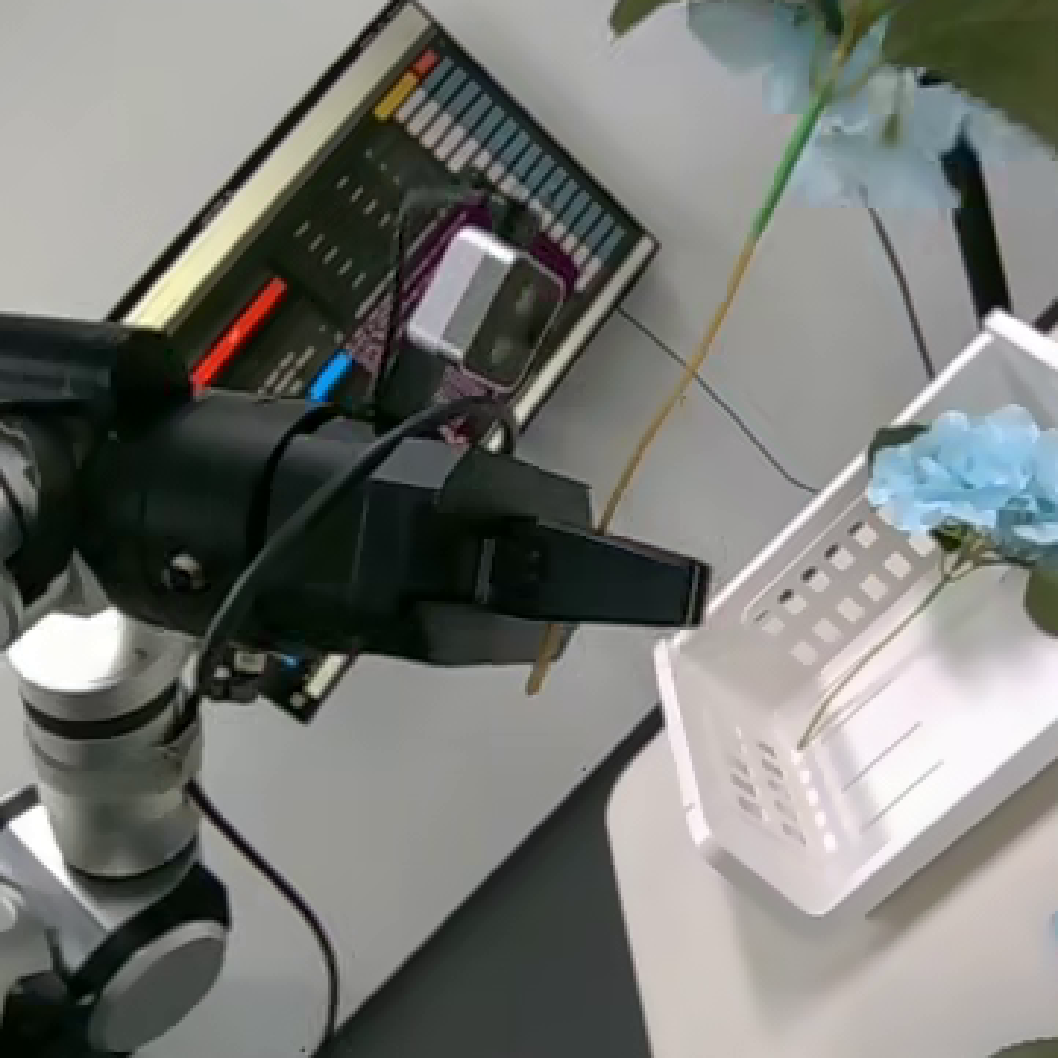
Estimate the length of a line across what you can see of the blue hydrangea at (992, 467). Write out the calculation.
True size ≈ 8.5 cm
Edge pixels: (989, 542), (995, 413)
Apparent size = √((995 - 989)² + (542 - 413)²) = 129 px
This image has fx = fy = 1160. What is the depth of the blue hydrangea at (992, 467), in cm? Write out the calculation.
Distance from the camera = focal length · true size / apparent size = 1160 · 8.5 / 129 = 76.4 cm
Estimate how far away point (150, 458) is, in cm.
37.0
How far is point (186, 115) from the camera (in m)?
2.024
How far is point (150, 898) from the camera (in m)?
0.530
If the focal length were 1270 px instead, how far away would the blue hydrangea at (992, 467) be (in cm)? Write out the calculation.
Distance from the camera = focal length · true size / apparent size = 1270 · 8.5 / 129 = 83.7 cm
